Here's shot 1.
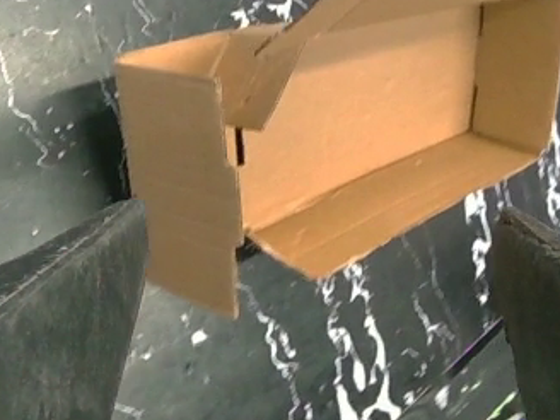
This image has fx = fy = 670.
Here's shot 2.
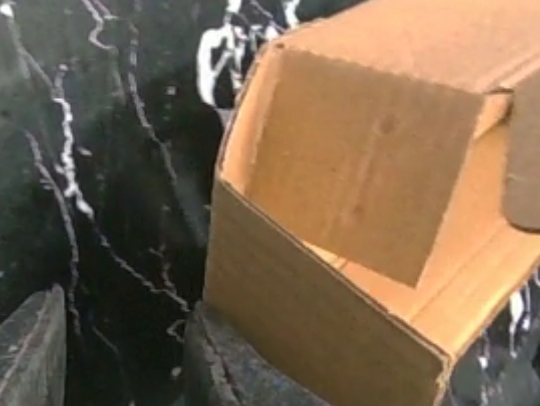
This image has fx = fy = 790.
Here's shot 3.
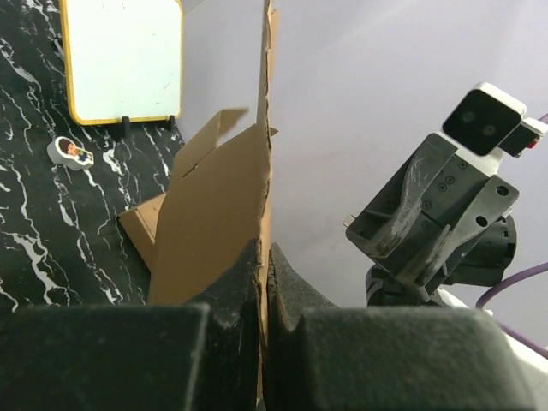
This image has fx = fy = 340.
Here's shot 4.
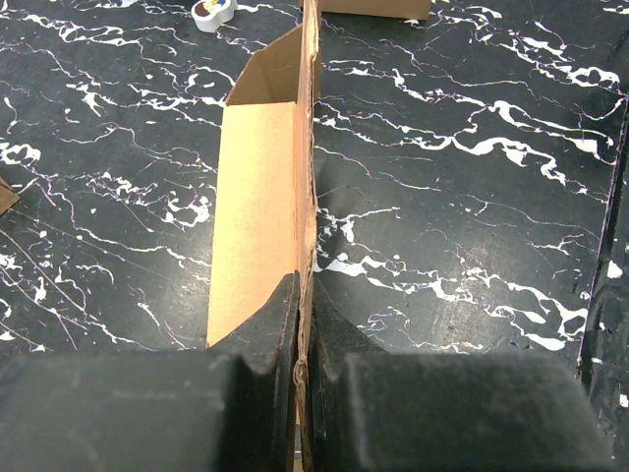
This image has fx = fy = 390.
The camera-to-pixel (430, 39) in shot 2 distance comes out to 6.5 inches.
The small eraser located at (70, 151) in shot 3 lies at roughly 15.5 inches from the camera.
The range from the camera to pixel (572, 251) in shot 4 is 11.8 inches.
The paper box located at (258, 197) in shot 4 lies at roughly 9.2 inches from the camera.
